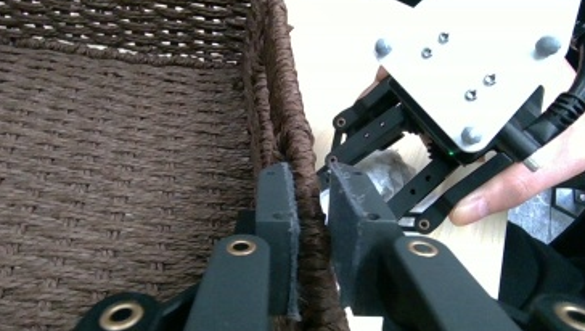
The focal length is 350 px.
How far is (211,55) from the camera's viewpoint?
28.2cm

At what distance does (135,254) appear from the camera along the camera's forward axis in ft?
0.61

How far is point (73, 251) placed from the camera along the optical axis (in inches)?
7.15

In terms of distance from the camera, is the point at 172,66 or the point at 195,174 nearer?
the point at 195,174

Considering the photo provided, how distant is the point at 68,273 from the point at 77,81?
0.14 metres

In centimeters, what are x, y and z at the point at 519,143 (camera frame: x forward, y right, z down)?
(15.1, 9.6, -0.9)

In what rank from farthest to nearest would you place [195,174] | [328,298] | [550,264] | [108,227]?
1. [550,264]
2. [195,174]
3. [108,227]
4. [328,298]

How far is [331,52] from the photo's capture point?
1.194ft

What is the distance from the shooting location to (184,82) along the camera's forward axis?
25.8 centimetres

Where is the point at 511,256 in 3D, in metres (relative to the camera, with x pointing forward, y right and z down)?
(0.362, 0.224, 0.093)

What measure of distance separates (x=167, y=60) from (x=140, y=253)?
0.15m

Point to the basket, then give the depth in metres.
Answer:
[100, 137], 0.221 metres

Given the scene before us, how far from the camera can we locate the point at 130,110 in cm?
23.6

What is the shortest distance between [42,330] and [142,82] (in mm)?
166

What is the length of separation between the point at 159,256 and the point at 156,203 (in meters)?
0.03

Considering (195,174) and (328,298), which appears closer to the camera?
(328,298)

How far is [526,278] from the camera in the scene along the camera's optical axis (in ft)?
1.14

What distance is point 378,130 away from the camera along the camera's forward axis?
0.19 metres
